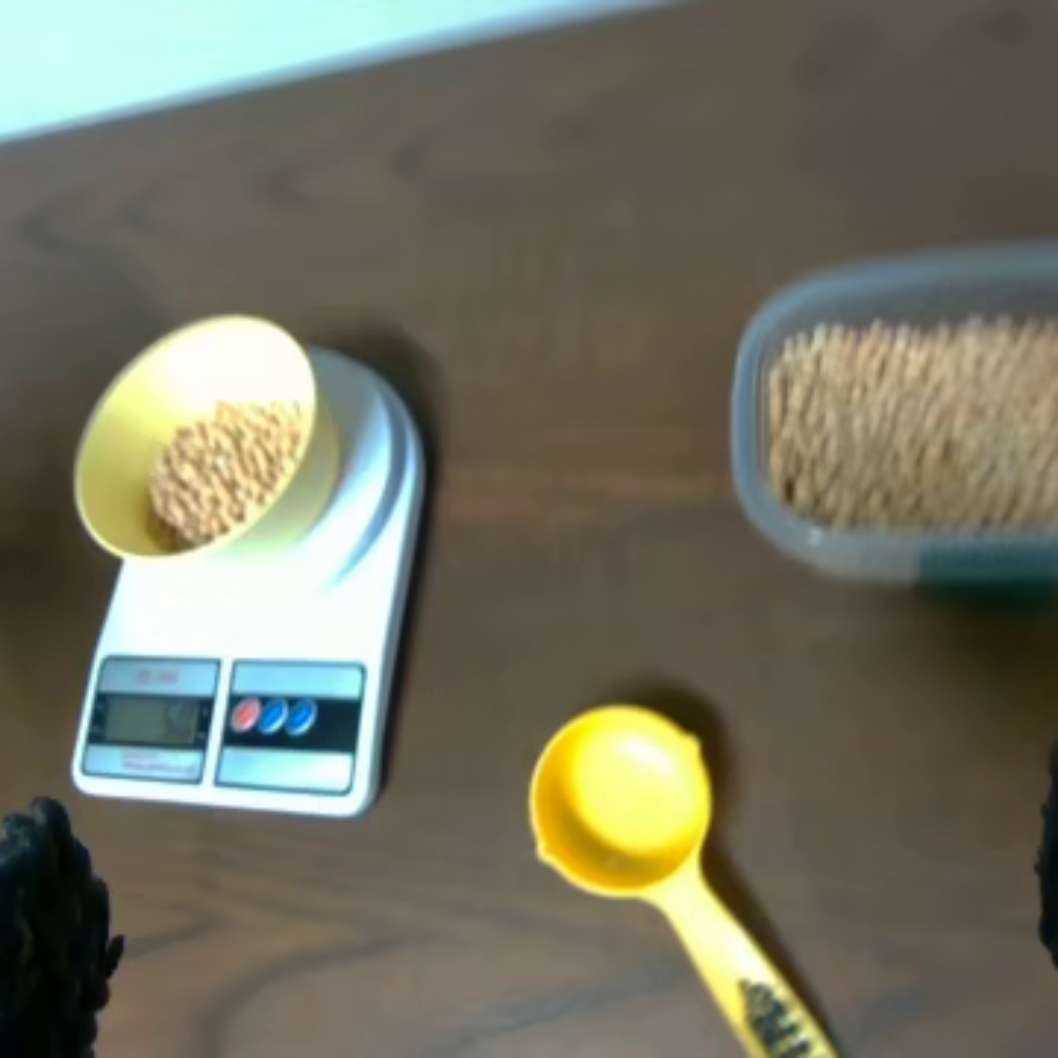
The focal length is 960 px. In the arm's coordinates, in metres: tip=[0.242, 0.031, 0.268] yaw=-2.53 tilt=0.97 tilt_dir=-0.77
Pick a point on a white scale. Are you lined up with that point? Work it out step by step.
White scale: pixel (233, 721)
Where the gripper would land, going straight down: (749, 1006)
Offset right in the image ≈ -0.210 m
Offset up in the image ≈ 0.113 m
Image right, in the arm's axes = (cos(yaw), sin(yaw)) = (cos(-2.53), sin(-2.53)) = (-0.819, -0.574)
Image up, in the arm's axes = (-sin(yaw), cos(yaw)) = (0.574, -0.819)
Move = offset right × image right + offset up × image up = -0.210 × (-0.819, -0.574) + 0.113 × (0.574, -0.819) = (0.237, 0.028) m
New position = tip + move = (0.242, 0.031) + (0.237, 0.028) = (0.479, 0.059) m
Length of the move = √(0.237² + 0.028²) = 0.239 m
Lined up (within 0.02 m)? 0.239 ≥ 0.02, so no
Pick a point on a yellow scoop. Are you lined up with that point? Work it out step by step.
Yellow scoop: pixel (618, 783)
Where the gripper would land, going straight down: (749, 1006)
Offset right in the image ≈ -0.040 m
Offset up in the image ≈ 0.076 m
Image right, in the arm's axes = (cos(yaw), sin(yaw)) = (cos(-2.53), sin(-2.53)) = (-0.819, -0.574)
Image up, in the arm's axes = (-sin(yaw), cos(yaw)) = (0.574, -0.819)
Move = offset right × image right + offset up × image up = -0.040 × (-0.819, -0.574) + 0.076 × (0.574, -0.819) = (0.076, -0.039) m
New position = tip + move = (0.242, 0.031) + (0.076, -0.039) = (0.318, -0.008) m
Length of the move = √(0.076² + (-0.039)²) = 0.085 m
Lined up (within 0.02 m)? 0.085 ≥ 0.02, so no
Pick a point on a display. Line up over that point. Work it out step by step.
Display: pixel (154, 721)
Where the gripper would land, going straight down: (749, 1006)
Offset right in the image ≈ -0.252 m
Offset up in the image ≈ 0.117 m
Image right, in the arm's axes = (cos(yaw), sin(yaw)) = (cos(-2.53), sin(-2.53)) = (-0.819, -0.574)
Image up, in the arm's axes = (-sin(yaw), cos(yaw)) = (0.574, -0.819)
Move = offset right × image right + offset up × image up = -0.252 × (-0.819, -0.574) + 0.117 × (0.574, -0.819) = (0.274, 0.049) m
New position = tip + move = (0.242, 0.031) + (0.274, 0.049) = (0.516, 0.080) m
Length of the move = √(0.274² + 0.049²) = 0.278 m
Lined up to begin with (within 0.02 m)? 0.278 ≥ 0.02, so no
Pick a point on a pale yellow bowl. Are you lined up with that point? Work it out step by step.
Pale yellow bowl: pixel (227, 357)
Where the gripper would land, going straight down: (749, 1006)
Offset right in the image ≈ -0.202 m
Offset up in the image ≈ 0.264 m
Image right, in the arm's axes = (cos(yaw), sin(yaw)) = (cos(-2.53), sin(-2.53)) = (-0.819, -0.574)
Image up, in the arm's axes = (-sin(yaw), cos(yaw)) = (0.574, -0.819)
Move = offset right × image right + offset up × image up = -0.202 × (-0.819, -0.574) + 0.264 × (0.574, -0.819) = (0.317, -0.100) m
New position = tip + move = (0.242, 0.031) + (0.317, -0.100) = (0.559, -0.069) m
Length of the move = √(0.317² + (-0.100)²) = 0.332 m
Lined up (within 0.02 m)? 0.332 ≥ 0.02, so no
